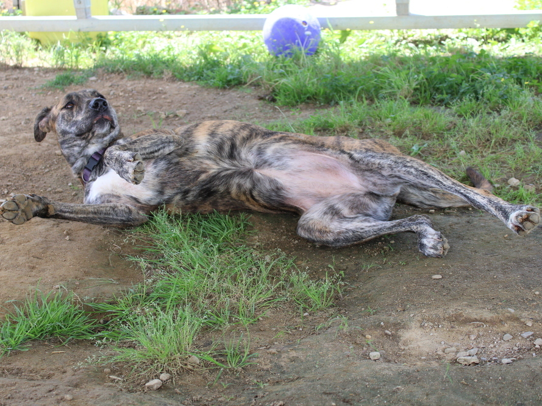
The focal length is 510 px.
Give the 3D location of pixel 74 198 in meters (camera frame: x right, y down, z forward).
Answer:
(-1.70, -0.04, 4.44)

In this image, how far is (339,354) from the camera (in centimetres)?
254

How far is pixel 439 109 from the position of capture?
5.40 metres

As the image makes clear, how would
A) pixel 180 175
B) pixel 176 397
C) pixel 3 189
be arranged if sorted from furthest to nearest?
1. pixel 3 189
2. pixel 180 175
3. pixel 176 397

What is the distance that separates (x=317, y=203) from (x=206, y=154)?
926 mm

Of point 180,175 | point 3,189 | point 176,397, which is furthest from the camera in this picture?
point 3,189

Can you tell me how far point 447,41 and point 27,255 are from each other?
6.06m

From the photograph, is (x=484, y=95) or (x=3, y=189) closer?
(x=3, y=189)

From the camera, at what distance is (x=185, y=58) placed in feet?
23.4

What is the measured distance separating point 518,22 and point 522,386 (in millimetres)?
6302

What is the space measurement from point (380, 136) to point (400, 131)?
22cm

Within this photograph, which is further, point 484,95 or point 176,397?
point 484,95

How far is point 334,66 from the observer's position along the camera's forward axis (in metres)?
6.33

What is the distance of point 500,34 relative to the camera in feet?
23.7

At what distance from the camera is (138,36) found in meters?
8.18

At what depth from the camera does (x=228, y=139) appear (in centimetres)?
397

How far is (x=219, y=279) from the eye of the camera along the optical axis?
10.9 ft

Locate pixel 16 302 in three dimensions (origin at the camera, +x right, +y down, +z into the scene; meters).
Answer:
(-1.49, 0.58, 2.99)

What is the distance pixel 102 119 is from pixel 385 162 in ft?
7.44

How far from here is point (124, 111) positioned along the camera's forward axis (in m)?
5.88

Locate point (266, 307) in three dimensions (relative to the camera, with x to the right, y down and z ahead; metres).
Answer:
(-0.03, 0.63, 3.09)

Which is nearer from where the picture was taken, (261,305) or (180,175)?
(261,305)

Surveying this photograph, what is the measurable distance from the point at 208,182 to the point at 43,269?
126 centimetres
